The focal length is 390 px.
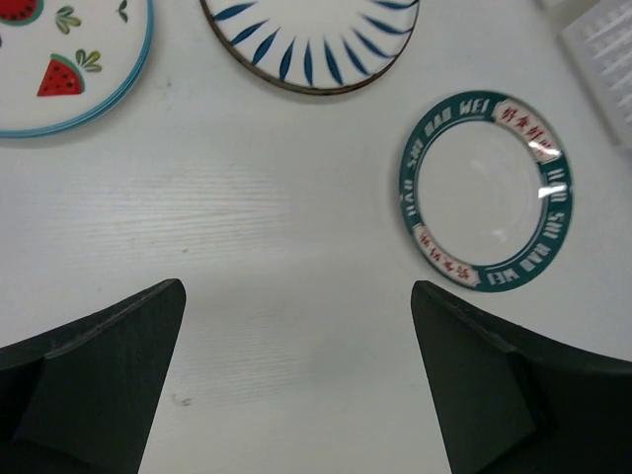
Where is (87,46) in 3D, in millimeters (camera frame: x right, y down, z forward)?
(-176, -154, 299)

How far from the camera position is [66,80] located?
0.965 ft

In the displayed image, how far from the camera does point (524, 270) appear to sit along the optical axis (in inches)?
15.22

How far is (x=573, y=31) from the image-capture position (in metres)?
0.394

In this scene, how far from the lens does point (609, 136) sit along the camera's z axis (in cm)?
43.4

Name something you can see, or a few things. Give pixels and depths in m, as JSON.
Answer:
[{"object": "strawberry plate", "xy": [59, 59], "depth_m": 0.294}, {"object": "striped plate", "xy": [312, 39], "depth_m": 0.342}, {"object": "green-rimmed plate", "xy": [487, 191], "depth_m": 0.392}]

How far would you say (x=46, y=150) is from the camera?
305 mm

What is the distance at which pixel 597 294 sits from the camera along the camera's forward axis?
42.6cm

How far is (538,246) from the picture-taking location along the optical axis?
395 mm

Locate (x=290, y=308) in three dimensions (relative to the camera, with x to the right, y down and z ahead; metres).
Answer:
(-0.019, 0.059, 0.347)

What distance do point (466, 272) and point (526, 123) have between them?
167 mm

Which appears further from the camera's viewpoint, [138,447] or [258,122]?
[258,122]

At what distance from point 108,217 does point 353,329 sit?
233mm

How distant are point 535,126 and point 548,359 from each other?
39.9 centimetres

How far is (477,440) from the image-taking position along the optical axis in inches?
3.62

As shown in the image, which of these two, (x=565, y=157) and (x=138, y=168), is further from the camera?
(x=565, y=157)

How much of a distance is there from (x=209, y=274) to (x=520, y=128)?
342mm

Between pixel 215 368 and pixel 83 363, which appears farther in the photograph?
pixel 215 368
